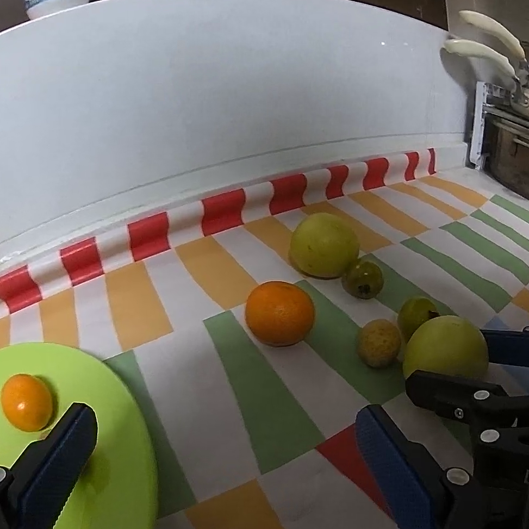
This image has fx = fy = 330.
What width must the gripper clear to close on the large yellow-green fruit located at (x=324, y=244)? 4.7 cm
